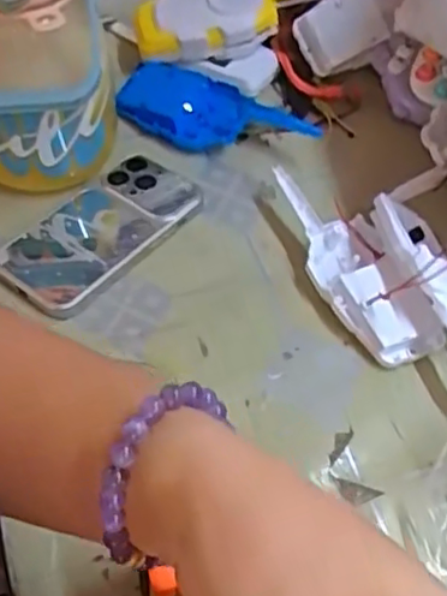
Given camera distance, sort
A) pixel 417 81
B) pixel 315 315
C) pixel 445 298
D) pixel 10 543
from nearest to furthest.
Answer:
pixel 10 543 → pixel 445 298 → pixel 315 315 → pixel 417 81

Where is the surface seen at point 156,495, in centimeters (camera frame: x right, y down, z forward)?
(-2.0, 5.8, 21.2)

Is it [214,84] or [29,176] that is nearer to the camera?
[29,176]

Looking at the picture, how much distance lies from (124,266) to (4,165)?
0.381 ft

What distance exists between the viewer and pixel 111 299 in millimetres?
502

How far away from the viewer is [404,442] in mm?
433

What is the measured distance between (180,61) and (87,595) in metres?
0.435

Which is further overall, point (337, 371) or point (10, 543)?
point (337, 371)

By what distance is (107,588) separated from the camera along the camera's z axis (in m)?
0.365

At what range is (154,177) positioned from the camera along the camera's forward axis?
1.866 feet

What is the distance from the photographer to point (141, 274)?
507 mm

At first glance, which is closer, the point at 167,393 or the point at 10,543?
the point at 167,393

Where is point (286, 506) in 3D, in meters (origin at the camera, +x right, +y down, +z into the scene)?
(0.018, 0.058, 0.201)

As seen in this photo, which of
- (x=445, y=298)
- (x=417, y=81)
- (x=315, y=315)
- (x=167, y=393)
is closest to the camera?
(x=167, y=393)

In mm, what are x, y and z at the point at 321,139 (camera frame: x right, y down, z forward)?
(73, -117, 594)

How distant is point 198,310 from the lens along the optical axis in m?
0.503

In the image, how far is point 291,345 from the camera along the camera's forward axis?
0.474 m

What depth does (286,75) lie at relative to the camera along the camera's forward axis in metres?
0.632

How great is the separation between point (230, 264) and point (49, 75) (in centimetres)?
17.0

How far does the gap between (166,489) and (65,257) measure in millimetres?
413

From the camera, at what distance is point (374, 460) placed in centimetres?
42.6

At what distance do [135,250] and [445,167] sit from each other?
0.227 meters
